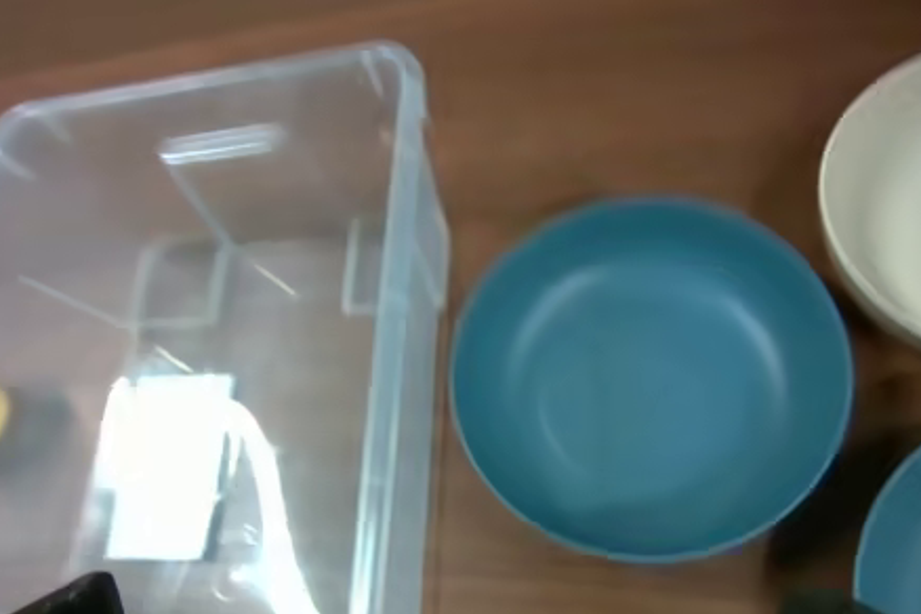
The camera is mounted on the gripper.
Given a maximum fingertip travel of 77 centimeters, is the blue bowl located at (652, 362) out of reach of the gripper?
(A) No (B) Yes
A

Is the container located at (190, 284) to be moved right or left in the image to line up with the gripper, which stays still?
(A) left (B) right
B

